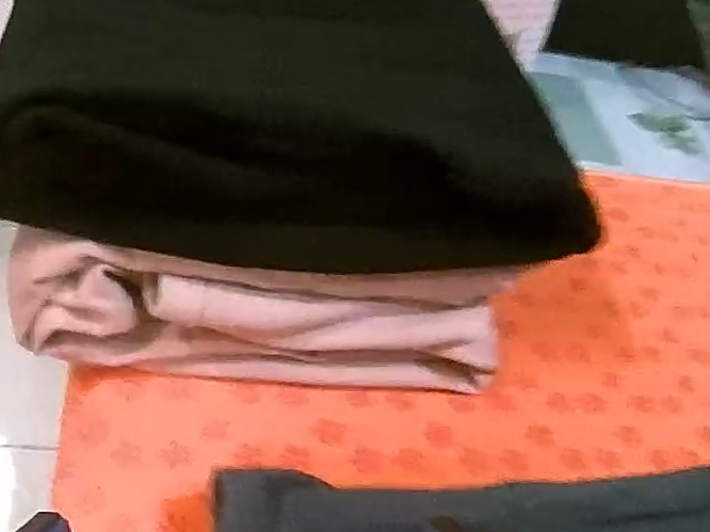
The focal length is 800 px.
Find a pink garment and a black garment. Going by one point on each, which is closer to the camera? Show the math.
Pink garment: at (85, 303), depth ≈ 28.0 cm
Black garment: at (322, 125), depth ≈ 24.5 cm
Comparison: 24.5 < 28.0
Answer: black garment
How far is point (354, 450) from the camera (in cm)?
30.1
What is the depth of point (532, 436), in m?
0.313
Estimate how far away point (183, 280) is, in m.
0.284
